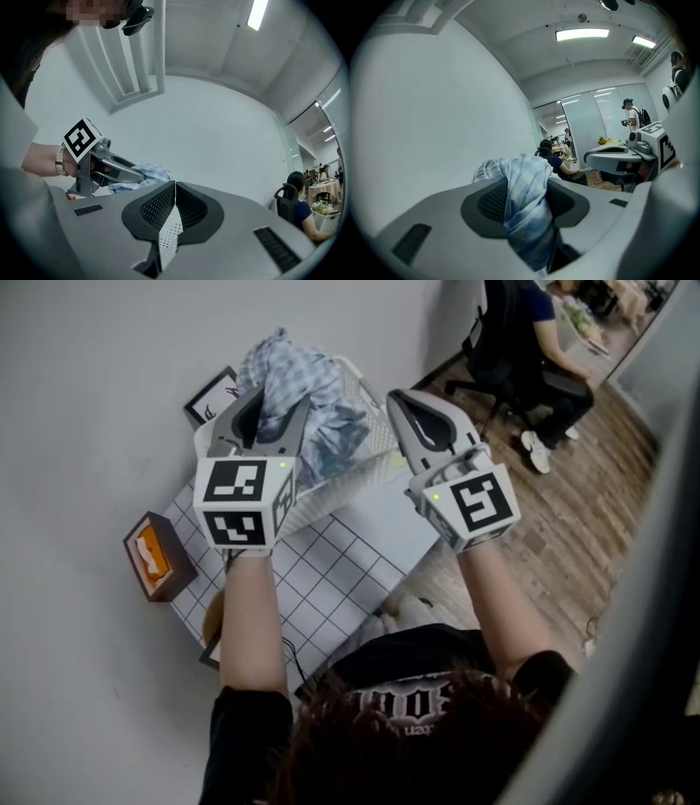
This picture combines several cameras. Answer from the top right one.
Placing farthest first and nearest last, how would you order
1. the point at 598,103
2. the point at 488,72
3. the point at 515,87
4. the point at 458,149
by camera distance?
the point at 598,103 → the point at 515,87 → the point at 488,72 → the point at 458,149

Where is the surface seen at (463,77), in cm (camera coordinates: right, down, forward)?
(-41.5, -41.4, 40.9)

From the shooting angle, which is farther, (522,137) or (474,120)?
(522,137)

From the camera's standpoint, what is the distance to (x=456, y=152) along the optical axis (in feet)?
1.061

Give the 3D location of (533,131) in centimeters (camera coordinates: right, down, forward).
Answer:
(18.8, -15.7, 195.8)

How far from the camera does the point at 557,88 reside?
96.48 inches

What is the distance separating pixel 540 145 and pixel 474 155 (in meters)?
0.985

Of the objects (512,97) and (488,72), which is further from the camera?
(512,97)

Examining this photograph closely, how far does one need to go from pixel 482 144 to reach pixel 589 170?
305.8 centimetres

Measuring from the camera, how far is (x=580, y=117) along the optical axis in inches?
89.75

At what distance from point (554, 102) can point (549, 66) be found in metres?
1.279

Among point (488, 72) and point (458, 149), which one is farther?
point (488, 72)

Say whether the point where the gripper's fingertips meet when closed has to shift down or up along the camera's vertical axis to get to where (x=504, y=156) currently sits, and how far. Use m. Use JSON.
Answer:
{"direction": "down", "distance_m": 0.104}

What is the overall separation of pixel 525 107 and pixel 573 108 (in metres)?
1.638

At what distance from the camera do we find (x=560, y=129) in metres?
3.446

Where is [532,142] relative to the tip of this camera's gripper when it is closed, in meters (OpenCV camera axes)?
(0.142, 0.037, 1.566)

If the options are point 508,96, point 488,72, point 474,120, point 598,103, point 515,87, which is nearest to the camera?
point 474,120

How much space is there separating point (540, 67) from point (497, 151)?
303.3 centimetres

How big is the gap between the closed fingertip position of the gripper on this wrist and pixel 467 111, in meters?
0.523

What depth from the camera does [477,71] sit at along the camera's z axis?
54.2 centimetres

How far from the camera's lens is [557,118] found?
3.397 m

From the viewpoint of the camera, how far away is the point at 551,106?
9.594 feet

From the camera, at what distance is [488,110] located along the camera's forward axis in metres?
0.615

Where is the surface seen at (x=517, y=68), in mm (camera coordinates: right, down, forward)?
(-232, -2170, 2122)

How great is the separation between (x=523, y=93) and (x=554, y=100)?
3.795ft

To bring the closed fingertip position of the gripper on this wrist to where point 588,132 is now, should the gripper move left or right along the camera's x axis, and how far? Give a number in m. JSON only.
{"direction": "right", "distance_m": 1.972}

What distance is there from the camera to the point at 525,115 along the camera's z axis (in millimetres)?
1719
